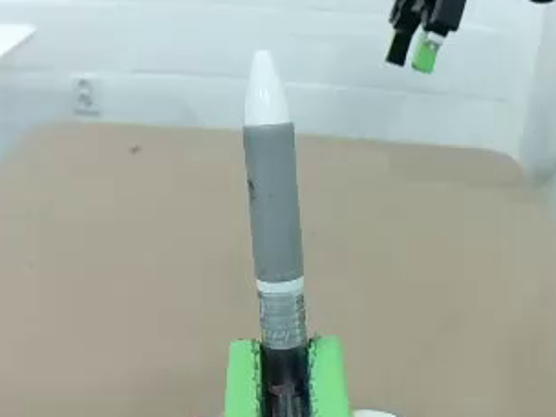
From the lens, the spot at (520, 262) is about 0.58m away.
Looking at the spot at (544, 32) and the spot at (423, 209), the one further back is the spot at (544, 32).
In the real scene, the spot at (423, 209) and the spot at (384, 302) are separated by 0.16m, point to point.
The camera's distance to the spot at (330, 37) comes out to 1.67m.
